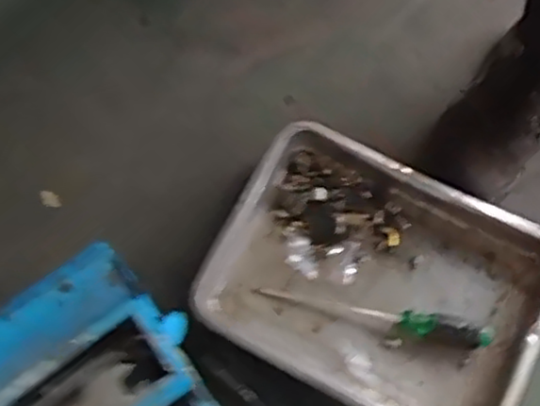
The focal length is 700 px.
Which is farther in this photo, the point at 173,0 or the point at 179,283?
the point at 173,0

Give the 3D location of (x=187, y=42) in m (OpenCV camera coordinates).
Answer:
(-0.117, -0.225, 0.983)

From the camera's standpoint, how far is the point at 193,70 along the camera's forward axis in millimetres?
973

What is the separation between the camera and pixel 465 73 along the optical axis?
37.93 inches

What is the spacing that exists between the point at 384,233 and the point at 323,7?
33.9 cm

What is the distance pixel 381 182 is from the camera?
0.927 meters

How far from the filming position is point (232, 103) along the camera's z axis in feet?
3.140

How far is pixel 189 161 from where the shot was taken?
3.053 ft

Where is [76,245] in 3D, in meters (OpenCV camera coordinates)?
(-0.254, 0.055, 0.913)

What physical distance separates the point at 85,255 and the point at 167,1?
414 mm

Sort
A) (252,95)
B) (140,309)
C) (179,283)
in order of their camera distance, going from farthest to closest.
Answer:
(252,95) → (179,283) → (140,309)

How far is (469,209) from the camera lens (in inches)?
36.01

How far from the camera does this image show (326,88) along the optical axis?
96.8cm

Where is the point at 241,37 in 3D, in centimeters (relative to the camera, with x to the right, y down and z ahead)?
(-4.0, -23.3, 98.6)

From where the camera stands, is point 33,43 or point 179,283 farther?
point 33,43

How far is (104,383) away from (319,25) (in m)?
0.571

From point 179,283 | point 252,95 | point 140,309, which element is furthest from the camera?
point 252,95

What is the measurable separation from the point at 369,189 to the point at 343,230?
80 millimetres

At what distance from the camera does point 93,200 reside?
3.046 ft

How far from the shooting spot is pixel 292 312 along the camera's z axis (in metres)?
0.876

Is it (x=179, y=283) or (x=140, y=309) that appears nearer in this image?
(x=140, y=309)

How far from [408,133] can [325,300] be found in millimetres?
256

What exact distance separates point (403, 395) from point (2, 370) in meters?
0.463
